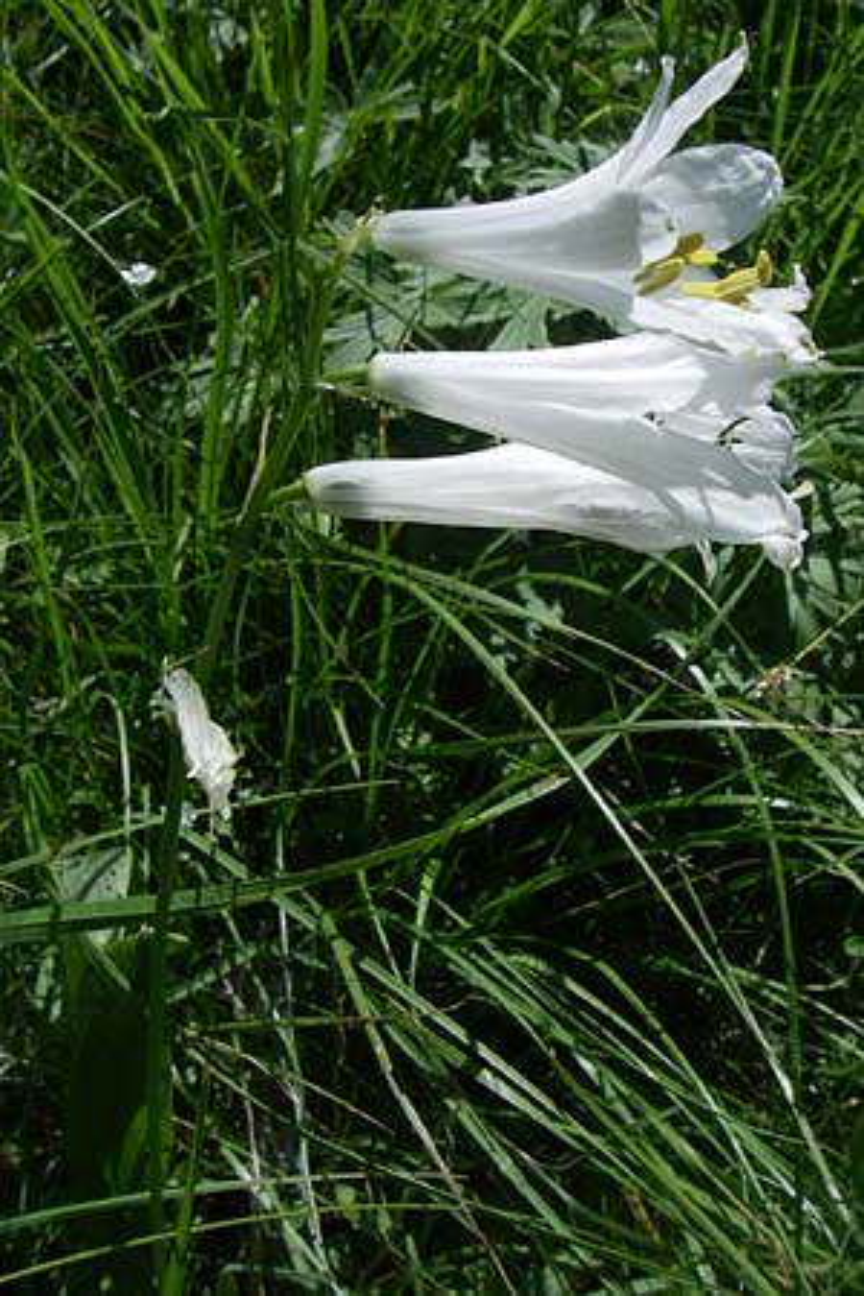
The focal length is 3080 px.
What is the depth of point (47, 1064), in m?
0.402
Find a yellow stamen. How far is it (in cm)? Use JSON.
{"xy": [675, 263], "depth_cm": 32.3}
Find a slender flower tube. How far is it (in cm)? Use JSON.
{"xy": [568, 502], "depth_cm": 33.4}
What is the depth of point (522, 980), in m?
0.397
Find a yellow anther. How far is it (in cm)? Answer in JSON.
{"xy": [735, 283], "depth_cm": 33.3}
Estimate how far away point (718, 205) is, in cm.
32.7
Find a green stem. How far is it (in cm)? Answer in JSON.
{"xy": [159, 1000], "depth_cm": 33.7}
